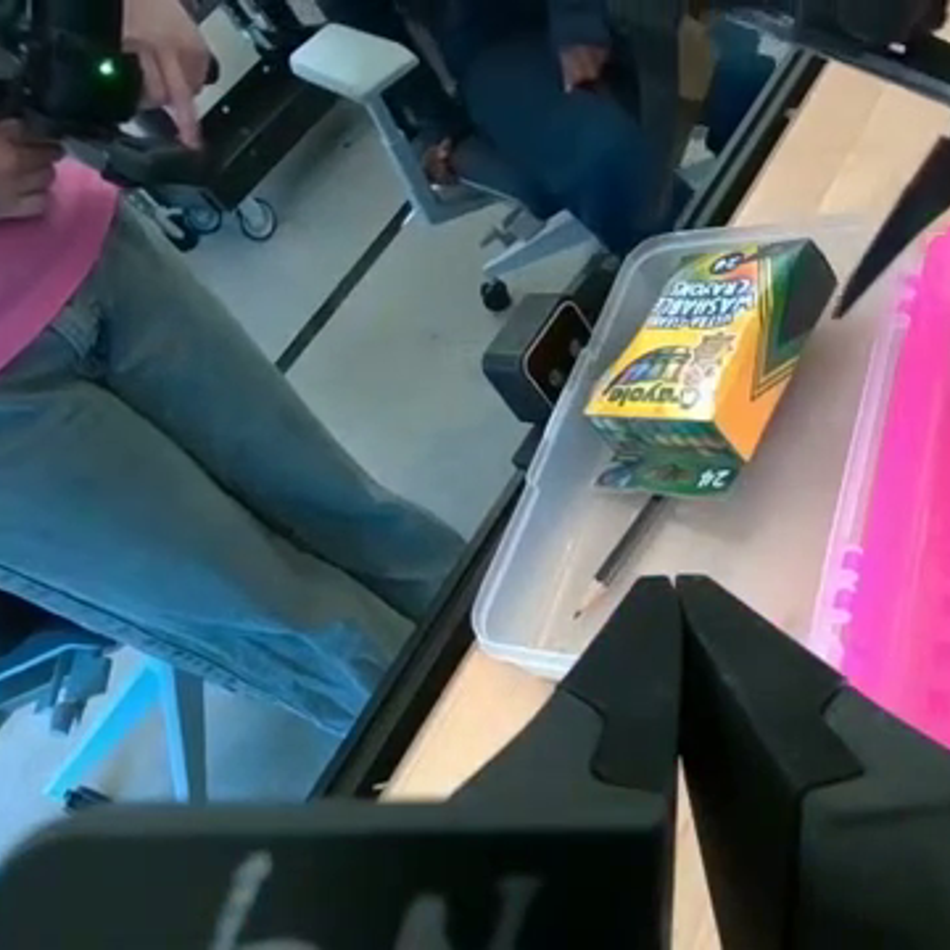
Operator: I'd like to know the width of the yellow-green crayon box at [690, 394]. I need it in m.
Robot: Probably around 0.063 metres.
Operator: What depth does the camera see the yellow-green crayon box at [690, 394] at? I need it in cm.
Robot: It's 31.5 centimetres away.
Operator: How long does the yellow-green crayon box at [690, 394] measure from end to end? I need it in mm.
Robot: It's 111 millimetres long.
